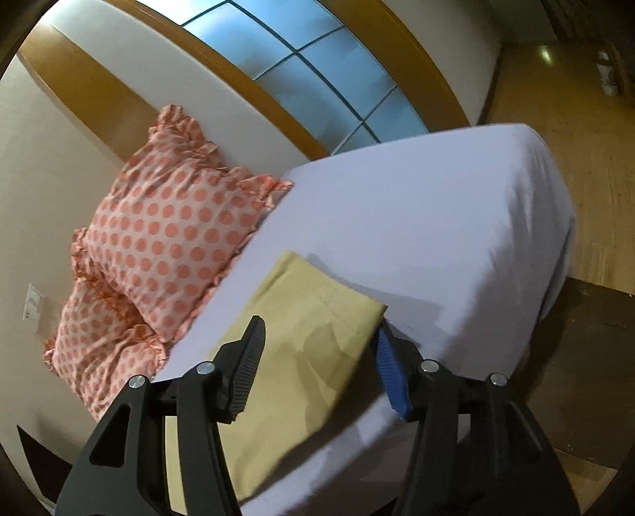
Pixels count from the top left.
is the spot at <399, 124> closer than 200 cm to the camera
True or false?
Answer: True
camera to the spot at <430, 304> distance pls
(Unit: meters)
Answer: 0.122
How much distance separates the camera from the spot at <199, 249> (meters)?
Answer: 0.409
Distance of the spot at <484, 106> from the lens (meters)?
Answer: 1.176
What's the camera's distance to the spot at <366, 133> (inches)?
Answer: 42.8
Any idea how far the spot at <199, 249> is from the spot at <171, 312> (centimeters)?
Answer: 14.2
